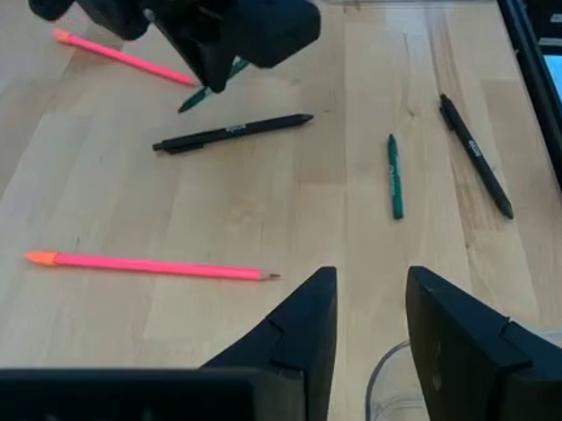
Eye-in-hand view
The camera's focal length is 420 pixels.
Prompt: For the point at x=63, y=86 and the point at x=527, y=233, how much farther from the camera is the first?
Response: 12.2 centimeters.

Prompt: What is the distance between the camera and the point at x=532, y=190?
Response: 34.8 centimeters.

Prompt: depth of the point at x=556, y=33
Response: 66.8 centimeters.

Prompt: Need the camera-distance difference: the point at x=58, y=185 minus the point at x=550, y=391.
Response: 33.4 centimeters.

